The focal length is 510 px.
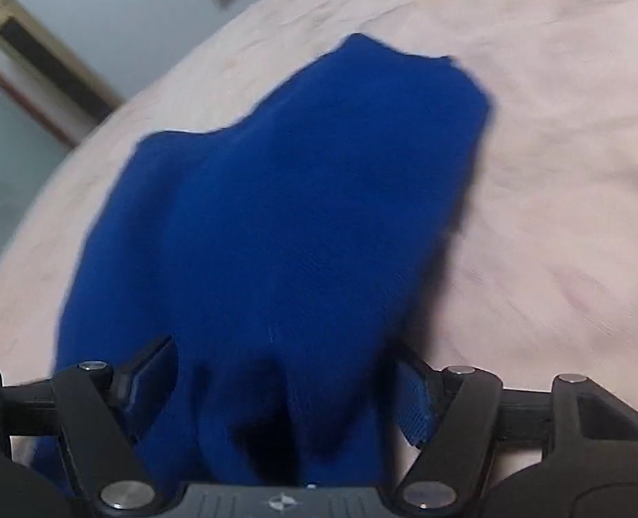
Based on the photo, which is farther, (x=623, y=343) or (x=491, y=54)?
(x=491, y=54)

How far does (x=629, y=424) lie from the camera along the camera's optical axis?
7.3cm

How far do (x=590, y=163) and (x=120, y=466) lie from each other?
0.15 meters

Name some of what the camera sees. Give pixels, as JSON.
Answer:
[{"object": "cloth", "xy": [286, 233]}]

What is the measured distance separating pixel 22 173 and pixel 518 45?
1.57 metres

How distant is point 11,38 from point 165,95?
88.6 cm

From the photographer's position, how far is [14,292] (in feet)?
1.77

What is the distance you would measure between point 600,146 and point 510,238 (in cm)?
4.3

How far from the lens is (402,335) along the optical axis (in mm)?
156

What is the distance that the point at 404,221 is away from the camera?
160 millimetres

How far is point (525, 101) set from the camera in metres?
0.18

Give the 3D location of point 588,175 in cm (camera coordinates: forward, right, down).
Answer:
(14.2, 8.4, -2.5)

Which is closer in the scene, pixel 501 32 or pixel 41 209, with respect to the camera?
pixel 501 32

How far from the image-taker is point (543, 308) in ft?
0.42

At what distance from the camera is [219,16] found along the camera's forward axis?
138.0cm

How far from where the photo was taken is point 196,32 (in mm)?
1410

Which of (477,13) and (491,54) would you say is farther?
(477,13)

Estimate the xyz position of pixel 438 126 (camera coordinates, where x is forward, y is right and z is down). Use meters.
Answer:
(0.182, 0.045, -0.048)
